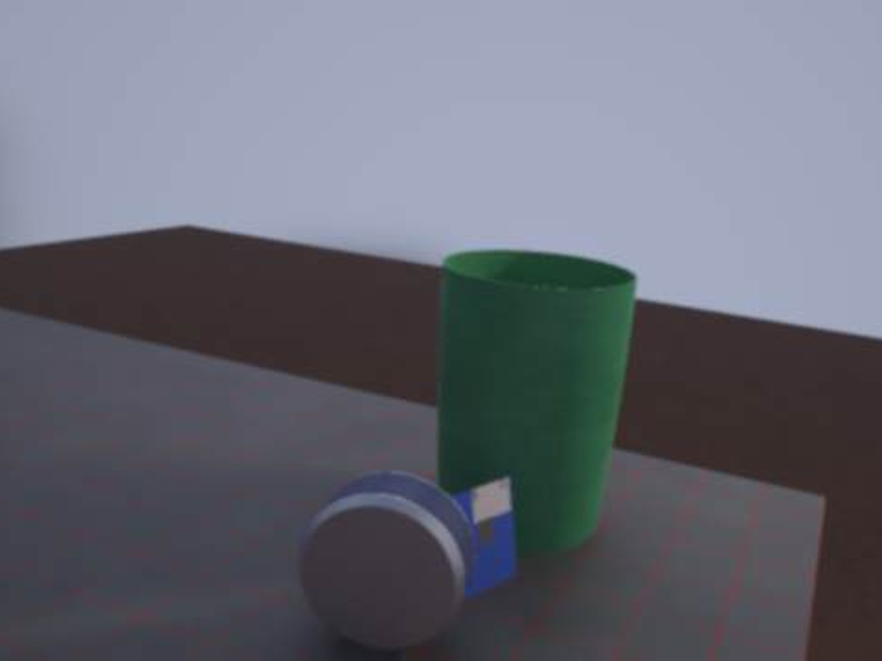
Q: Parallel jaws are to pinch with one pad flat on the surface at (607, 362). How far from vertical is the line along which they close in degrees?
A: 88
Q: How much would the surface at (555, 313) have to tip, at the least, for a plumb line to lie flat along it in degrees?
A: 0
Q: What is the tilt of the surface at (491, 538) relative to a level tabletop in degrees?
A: 78
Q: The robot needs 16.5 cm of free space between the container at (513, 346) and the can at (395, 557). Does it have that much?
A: Nope.
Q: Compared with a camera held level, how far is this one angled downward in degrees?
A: 15
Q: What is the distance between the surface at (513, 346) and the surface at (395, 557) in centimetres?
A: 14.0
